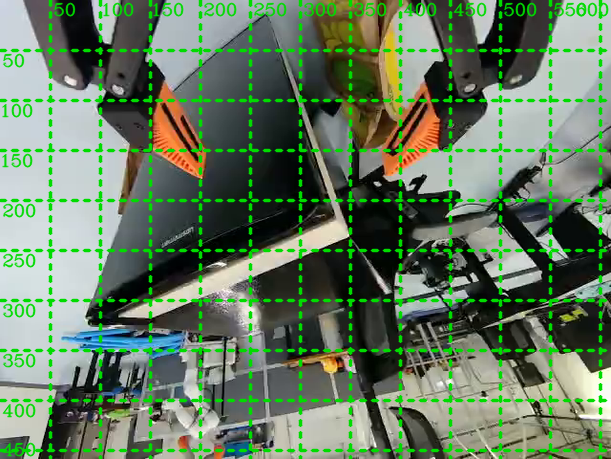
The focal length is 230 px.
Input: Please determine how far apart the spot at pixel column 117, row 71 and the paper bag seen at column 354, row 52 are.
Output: about 0.742 m
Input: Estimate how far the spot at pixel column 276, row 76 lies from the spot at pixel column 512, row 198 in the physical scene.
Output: about 1.999 m
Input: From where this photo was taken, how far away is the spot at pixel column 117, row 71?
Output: about 0.096 m
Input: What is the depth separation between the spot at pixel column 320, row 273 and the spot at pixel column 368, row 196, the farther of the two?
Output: about 0.453 m
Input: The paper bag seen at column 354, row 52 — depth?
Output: about 0.656 m
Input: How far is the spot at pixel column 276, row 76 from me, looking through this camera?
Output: about 0.438 m
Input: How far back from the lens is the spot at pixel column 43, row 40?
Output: about 0.082 m
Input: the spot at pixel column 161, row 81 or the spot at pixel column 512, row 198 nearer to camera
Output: the spot at pixel column 161, row 81
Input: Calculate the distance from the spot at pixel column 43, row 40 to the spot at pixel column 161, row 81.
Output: about 0.047 m
